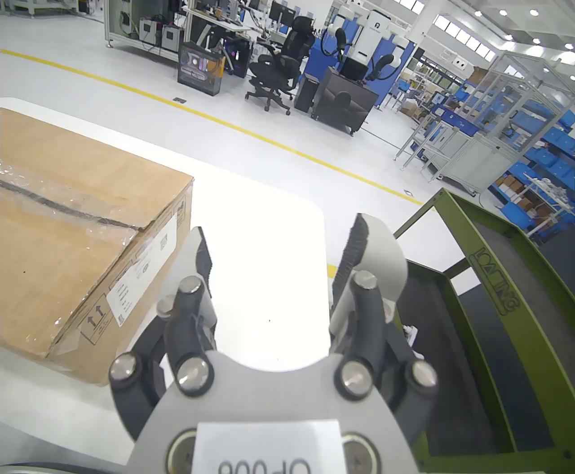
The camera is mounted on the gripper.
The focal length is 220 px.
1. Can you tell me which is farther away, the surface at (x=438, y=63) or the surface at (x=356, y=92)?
The surface at (x=438, y=63)
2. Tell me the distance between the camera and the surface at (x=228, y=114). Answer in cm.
About 232 centimeters
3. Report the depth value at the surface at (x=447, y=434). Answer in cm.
About 51 centimeters
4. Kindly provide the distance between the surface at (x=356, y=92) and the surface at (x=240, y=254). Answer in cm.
About 314 centimeters
